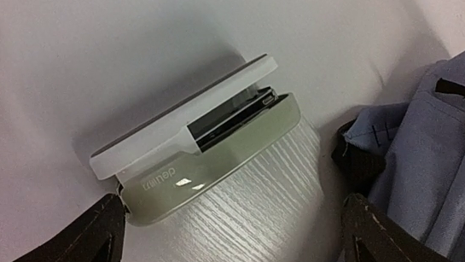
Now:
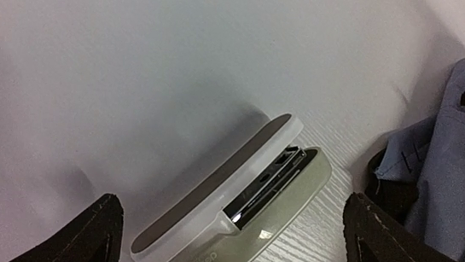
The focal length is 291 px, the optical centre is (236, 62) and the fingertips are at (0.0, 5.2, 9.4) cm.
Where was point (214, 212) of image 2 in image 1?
[178, 127]
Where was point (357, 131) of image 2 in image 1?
[330, 96]
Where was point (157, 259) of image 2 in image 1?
[113, 164]
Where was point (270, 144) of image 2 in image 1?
[242, 74]
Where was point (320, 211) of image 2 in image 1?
[284, 164]
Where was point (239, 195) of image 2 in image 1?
[205, 115]
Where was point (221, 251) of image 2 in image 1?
[180, 168]
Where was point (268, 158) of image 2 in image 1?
[238, 86]
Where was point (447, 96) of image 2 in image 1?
[423, 83]
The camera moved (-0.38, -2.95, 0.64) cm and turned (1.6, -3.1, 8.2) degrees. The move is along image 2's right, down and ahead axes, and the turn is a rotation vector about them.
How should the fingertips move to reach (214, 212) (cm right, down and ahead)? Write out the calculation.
Same point in image 1: (178, 127)
Lens distortion: too large to triangulate
Estimated depth ≈ 10.6 cm
Right of the camera ≈ -0.9 cm
Down from the camera ≈ 6.0 cm
From the fingertips = (right, down, depth) - fingertips = (-0.9, 6.0, 10.6) - (0.0, 5.2, 9.4) = (-0.9, 0.8, 1.2) cm
Between the fingers? maybe
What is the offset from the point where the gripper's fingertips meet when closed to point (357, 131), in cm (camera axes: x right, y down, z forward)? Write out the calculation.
Same point in image 1: (330, 96)
Lens distortion: too large to triangulate
Estimated depth ≈ 19.0 cm
Right of the camera ≈ 8.5 cm
Down from the camera ≈ 4.8 cm
From the fingertips = (right, down, depth) - fingertips = (8.5, 4.8, 19.0) - (0.0, 5.2, 9.4) = (8.5, -0.4, 9.6) cm
Between the fingers? no
